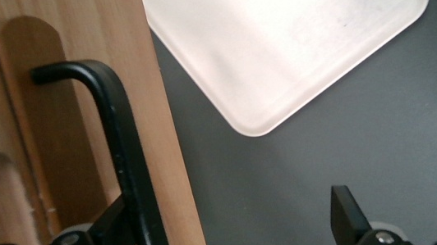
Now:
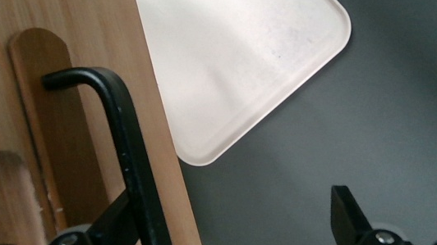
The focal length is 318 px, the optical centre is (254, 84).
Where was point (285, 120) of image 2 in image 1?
[346, 92]
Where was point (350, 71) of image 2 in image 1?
[422, 43]
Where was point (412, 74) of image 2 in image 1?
out of view
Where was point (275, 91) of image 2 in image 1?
[338, 62]
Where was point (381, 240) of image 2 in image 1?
on the gripper
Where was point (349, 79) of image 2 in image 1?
[420, 51]
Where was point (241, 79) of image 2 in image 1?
[301, 48]
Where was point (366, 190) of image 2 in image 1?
[428, 168]
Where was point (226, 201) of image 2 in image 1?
[277, 173]
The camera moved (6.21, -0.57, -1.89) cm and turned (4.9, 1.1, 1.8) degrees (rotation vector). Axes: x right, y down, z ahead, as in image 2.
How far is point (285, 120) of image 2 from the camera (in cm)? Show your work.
Same point in image 1: (346, 92)
Lens distortion: small
Without the rotation = (346, 92) rotated by (-4.9, -1.1, -1.8) degrees = (341, 116)
Disparity in x = 341 − 285 = 56 px
Pixels from centre = 341 − 254 = 87 px
Depth = (focal length × move right − pixels from centre × move ahead) ÷ disparity = (318 × 6.21 − 87 × (-1.89)) ÷ 56 = (1974.78 − (-164.43)) ÷ 56 = 2139.21 ÷ 56 = 38.2 cm
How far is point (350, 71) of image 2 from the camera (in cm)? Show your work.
Same point in image 1: (422, 43)
Lens distortion: small
Without the rotation = (422, 43) rotated by (-4.9, -1.1, -1.8) degrees = (412, 66)
Disparity in x = 412 − 350 = 62 px
Pixels from centre = 412 − 254 = 158 px
Depth = (focal length × move right − pixels from centre × move ahead) ÷ disparity = (318 × 6.21 − 158 × (-1.89)) ÷ 62 = (1974.78 − (-298.62)) ÷ 62 = 2273.4 ÷ 62 = 36.7 cm
